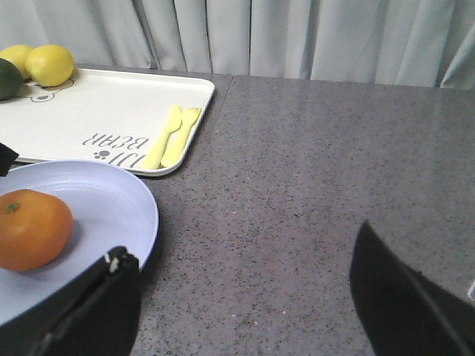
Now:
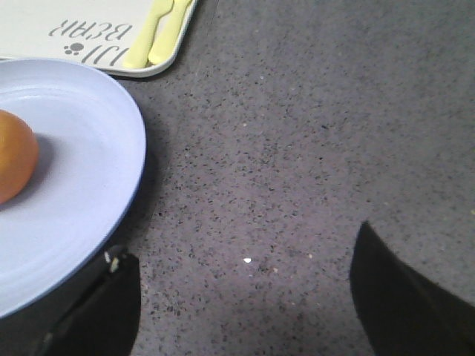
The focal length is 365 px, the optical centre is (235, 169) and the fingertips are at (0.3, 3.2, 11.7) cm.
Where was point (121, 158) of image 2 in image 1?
[136, 235]
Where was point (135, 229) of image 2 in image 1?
[143, 290]
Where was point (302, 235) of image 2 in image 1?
[277, 296]
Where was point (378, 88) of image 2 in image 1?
[337, 188]
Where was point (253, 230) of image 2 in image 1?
[239, 292]
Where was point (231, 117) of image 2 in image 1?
[223, 207]
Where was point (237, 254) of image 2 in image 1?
[225, 311]
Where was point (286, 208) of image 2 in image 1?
[266, 276]
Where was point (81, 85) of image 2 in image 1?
[107, 180]
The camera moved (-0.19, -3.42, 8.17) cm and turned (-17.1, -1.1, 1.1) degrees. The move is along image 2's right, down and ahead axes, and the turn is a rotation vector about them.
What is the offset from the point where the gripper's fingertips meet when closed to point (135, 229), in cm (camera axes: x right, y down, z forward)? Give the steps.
In image 1: (143, 290)
Lens distortion: small
Without the rotation = (143, 290) rotated by (17.1, 1.1, -1.1) degrees = (156, 178)
Parallax in y = 178 - 229 = -51 px
Pixels from centre = 178 - 169 = 9 px
Depth = (focal length × move down - pixels from centre × move ahead) / parallax = (365 × (-3.42) - 9 × 8.17) / (-51) = (-1248.3 - 73.53) / (-51) = -1321.83 / (-51) = 25.9 cm
Right of the camera = (x - centre x) × depth / focal length = (135 - 235) × 25.9 / 365 = -7.1 cm
Down from the camera = (y - centre y) × depth / focal length = (229 - 169) × 25.9 / 365 = 4.3 cm
From the fingertips = (right, down, depth) - fingertips = (-7.1, 4.3, 25.9) - (0.3, 3.2, 11.7) = (-7.4, 1.1, 14.2) cm
Between the fingers? no
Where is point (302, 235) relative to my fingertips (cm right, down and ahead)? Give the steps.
In image 1: (277, 296)
Lens distortion: small
Without the rotation = (277, 296) rotated by (17.1, 1.1, -1.1) degrees = (283, 182)
Parallax in y = 182 - 235 = -53 px
Pixels from centre = 182 - 169 = 13 px
Depth = (focal length × move down - pixels from centre × move ahead) / parallax = (365 × (-3.42) - 13 × 8.17) / (-53) = (-1248.3 - 106.21) / (-53) = -1354.51 / (-53) = 25.6 cm
Right of the camera = (x - centre x) × depth / focal length = (302 - 235) × 25.6 / 365 = 4.7 cm
Down from the camera = (y - centre y) × depth / focal length = (235 - 169) × 25.6 / 365 = 4.6 cm
From the fingertips = (right, down, depth) - fingertips = (4.7, 4.6, 25.6) - (0.3, 3.2, 11.7) = (4.4, 1.4, 13.9) cm
Between the fingers? no
